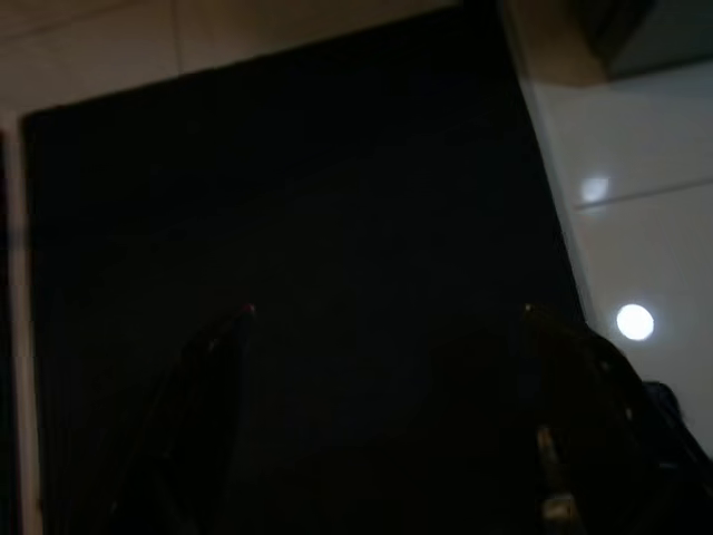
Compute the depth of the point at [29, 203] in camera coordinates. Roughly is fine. 78 cm
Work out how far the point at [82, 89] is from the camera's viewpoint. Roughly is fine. 82 cm
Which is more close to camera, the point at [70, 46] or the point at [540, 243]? the point at [540, 243]
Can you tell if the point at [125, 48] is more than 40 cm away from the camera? yes
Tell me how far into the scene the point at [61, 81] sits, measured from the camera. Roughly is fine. 83 cm
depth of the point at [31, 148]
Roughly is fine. 80 cm
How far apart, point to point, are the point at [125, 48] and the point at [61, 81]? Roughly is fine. 14 cm
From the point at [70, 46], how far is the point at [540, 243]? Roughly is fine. 92 cm
